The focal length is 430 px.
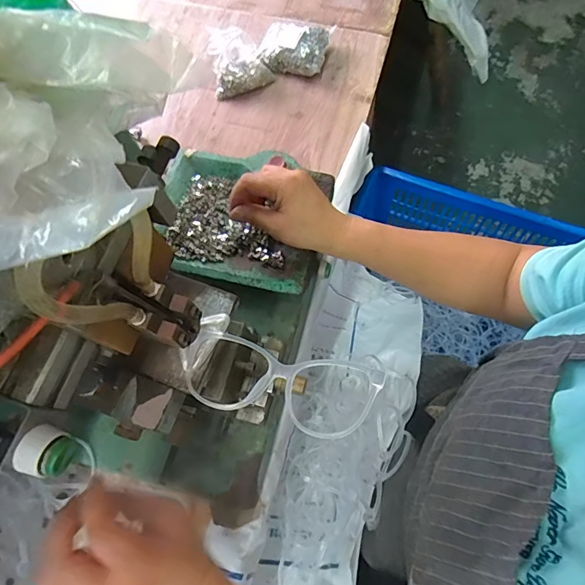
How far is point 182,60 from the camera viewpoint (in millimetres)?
136

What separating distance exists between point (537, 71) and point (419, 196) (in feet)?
3.698

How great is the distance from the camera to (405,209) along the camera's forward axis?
1.071 meters

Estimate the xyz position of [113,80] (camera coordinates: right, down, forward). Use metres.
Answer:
(-0.052, -0.062, 0.130)

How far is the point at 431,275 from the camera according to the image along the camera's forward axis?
42.2cm

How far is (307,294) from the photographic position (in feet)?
1.566

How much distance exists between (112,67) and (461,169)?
1.510 metres

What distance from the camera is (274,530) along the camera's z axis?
58.9 cm

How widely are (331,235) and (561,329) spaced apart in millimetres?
210

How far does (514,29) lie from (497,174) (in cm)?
74.8

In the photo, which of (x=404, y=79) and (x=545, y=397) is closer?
(x=545, y=397)

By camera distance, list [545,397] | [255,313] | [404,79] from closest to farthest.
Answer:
[545,397]
[255,313]
[404,79]

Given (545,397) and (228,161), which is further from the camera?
(228,161)

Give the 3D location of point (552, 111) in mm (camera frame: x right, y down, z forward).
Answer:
(973, -677, 1555)

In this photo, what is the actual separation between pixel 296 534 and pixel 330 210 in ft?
1.374

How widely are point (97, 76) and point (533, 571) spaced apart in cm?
30.0

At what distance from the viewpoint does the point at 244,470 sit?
1.345 ft

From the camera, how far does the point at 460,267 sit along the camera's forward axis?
16.38 inches

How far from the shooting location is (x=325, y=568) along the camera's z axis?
54.0 centimetres

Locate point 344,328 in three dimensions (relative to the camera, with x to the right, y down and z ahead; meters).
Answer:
(0.091, 0.064, 0.746)

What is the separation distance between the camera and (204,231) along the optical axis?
1.570 ft

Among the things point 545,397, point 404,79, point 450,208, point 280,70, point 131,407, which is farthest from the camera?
point 404,79

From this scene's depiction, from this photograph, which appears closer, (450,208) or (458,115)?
(450,208)
